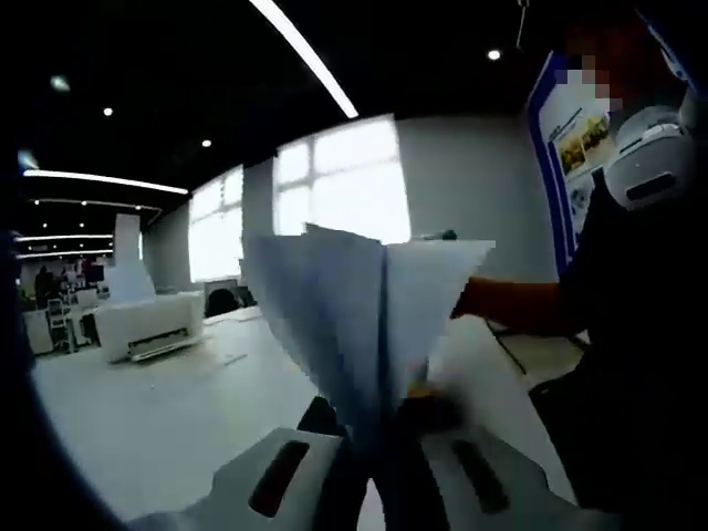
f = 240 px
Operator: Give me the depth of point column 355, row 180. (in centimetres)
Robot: Depth: 247.0 centimetres.
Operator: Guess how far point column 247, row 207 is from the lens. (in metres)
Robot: Depth: 2.690 metres.
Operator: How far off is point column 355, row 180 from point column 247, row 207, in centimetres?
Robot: Straight line: 148.7 centimetres.
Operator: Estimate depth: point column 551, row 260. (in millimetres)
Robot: 2068 millimetres from the camera.
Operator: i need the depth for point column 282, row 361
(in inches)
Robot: Somewhere near 17.8 inches.
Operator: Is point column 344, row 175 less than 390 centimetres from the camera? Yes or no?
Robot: Yes
